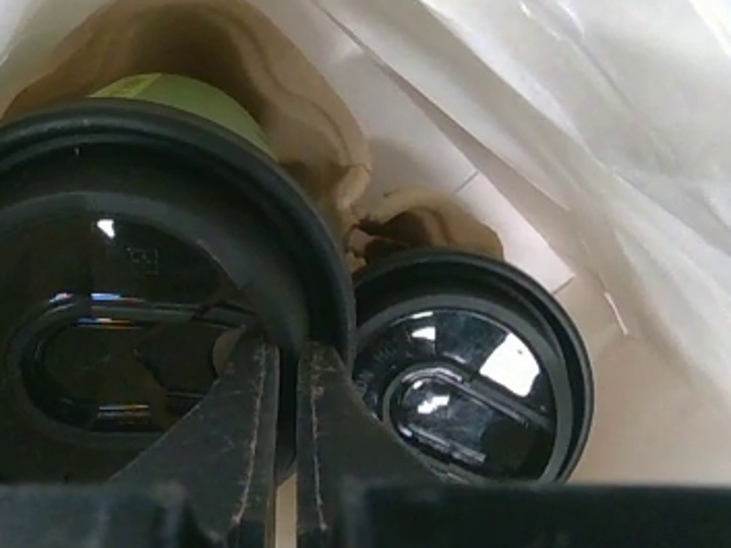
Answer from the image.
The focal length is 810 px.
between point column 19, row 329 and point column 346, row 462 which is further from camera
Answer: point column 19, row 329
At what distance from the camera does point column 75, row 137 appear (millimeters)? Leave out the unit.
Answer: 133
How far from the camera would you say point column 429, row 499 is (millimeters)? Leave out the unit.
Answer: 35
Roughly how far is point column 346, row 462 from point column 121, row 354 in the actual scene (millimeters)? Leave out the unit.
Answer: 66
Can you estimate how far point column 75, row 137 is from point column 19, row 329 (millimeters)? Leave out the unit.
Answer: 34
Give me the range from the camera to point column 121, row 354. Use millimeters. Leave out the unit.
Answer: 139
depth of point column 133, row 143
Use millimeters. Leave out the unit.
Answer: 135
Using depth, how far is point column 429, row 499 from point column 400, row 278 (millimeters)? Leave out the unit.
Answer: 194
